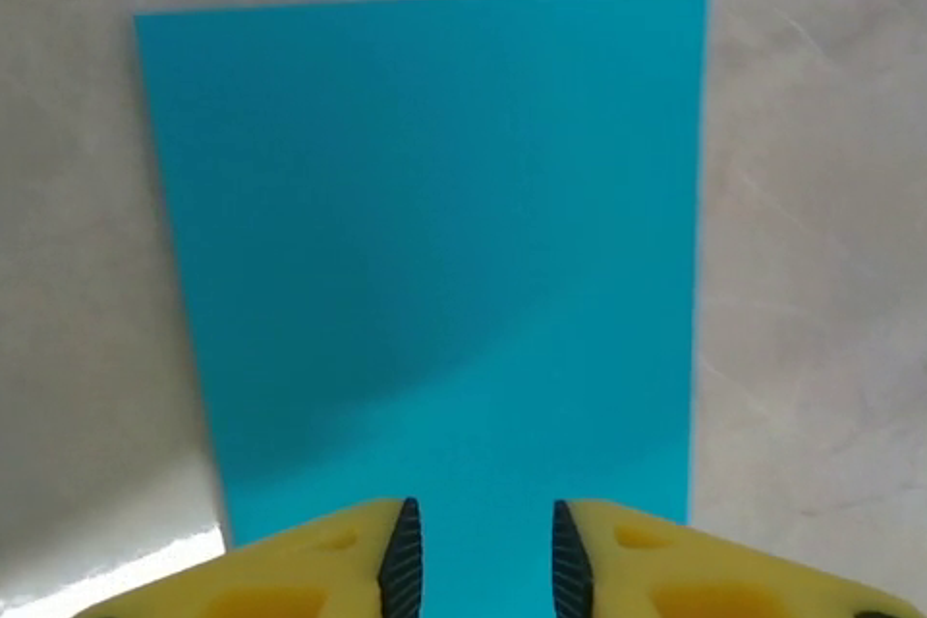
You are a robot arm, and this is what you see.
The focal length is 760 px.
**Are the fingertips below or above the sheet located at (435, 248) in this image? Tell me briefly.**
In the image, the fingertips are below the sheet located at (435, 248).

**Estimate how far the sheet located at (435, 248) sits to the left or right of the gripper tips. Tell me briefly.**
It comes to 0.3 in left.

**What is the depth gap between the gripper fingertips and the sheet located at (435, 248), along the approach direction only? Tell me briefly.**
Around 1.5 in forward.

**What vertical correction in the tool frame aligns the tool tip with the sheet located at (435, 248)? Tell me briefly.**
Shift 0.8 in up to line up.

